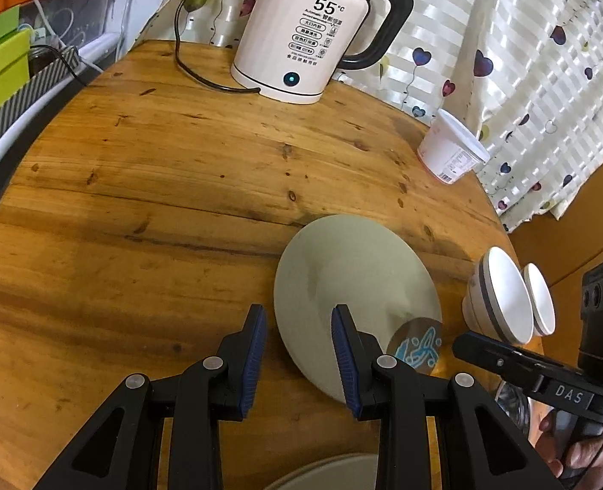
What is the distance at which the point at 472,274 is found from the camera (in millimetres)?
226

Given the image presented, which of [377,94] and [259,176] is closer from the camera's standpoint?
[259,176]

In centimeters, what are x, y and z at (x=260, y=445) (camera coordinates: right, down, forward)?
(-2.3, 11.8, 12.0)

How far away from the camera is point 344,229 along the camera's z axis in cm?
20.7

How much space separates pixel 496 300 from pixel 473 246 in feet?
0.571

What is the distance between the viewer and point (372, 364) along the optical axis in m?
0.077

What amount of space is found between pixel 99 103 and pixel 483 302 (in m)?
0.443

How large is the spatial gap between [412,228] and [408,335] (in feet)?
0.443

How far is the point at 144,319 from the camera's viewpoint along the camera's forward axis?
132 millimetres

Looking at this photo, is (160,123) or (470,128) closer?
(160,123)

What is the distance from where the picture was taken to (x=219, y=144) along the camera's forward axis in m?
0.226

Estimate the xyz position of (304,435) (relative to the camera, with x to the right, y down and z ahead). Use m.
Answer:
(0.002, 0.118, 0.132)

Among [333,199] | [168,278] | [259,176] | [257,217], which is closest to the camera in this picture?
[168,278]

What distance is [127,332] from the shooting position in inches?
4.85

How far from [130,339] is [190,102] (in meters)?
0.248

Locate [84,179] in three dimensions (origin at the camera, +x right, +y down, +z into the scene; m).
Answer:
(-0.174, -0.053, 0.152)

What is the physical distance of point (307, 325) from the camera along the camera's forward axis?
0.157m

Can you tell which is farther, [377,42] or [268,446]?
[377,42]

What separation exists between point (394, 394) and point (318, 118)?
336 millimetres

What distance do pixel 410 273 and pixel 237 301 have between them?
149mm

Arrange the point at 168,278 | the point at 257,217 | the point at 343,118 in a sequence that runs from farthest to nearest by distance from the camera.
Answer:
the point at 343,118
the point at 257,217
the point at 168,278

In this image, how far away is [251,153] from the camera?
0.236 meters

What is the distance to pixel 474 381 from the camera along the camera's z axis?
0.061 meters
